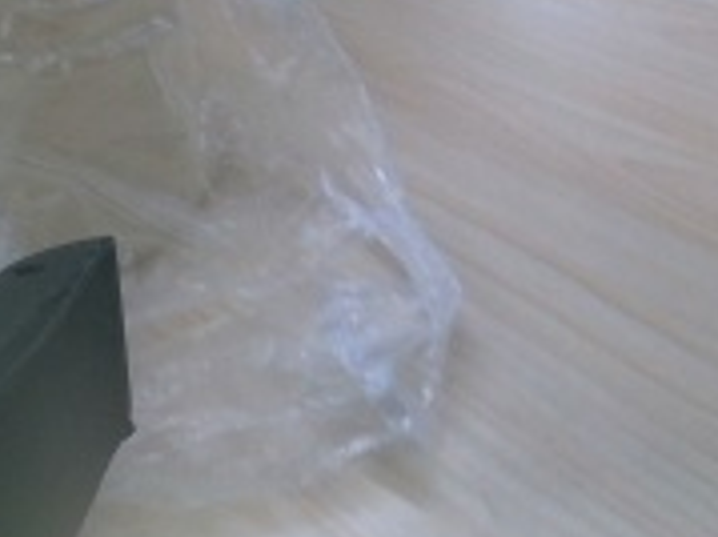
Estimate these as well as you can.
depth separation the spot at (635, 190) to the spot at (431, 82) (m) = 0.043
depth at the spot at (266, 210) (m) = 0.279
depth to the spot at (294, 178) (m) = 0.286
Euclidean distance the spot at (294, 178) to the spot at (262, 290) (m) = 0.046
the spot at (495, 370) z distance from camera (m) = 0.252
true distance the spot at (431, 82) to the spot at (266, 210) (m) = 0.091
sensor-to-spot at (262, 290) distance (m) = 0.259
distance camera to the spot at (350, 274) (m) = 0.260
